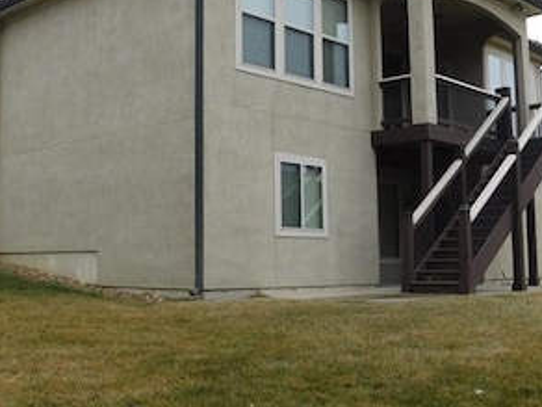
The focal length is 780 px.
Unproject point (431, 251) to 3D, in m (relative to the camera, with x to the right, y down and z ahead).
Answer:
(2.51, 0.75, 12.62)

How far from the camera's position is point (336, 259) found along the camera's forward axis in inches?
498

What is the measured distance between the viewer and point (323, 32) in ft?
42.0

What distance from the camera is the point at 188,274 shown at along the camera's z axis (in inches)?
427

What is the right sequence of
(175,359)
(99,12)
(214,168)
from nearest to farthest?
(175,359) → (214,168) → (99,12)

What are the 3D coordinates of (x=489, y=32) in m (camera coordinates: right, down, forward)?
(4.51, -3.56, 16.61)

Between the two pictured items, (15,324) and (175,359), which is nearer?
(175,359)

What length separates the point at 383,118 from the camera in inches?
543

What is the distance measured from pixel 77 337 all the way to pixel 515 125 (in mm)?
11289

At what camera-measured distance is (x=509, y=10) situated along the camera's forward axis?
1550cm

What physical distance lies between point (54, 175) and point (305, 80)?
15.2ft

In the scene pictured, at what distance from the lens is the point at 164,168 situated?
1133cm

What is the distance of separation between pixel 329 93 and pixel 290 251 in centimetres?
276

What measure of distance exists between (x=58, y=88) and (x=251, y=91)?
13.2 feet

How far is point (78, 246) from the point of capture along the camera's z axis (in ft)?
41.8

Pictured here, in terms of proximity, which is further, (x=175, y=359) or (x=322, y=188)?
(x=322, y=188)

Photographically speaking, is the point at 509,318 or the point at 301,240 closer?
the point at 509,318

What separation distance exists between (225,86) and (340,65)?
273cm

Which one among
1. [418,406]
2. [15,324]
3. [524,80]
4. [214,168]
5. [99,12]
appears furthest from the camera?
[524,80]

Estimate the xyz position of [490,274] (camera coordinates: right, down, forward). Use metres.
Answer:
(4.54, 1.45, 16.78)

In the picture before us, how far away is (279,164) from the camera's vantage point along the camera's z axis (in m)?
11.8

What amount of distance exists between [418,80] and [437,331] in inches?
251

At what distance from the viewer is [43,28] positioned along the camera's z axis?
46.0 ft
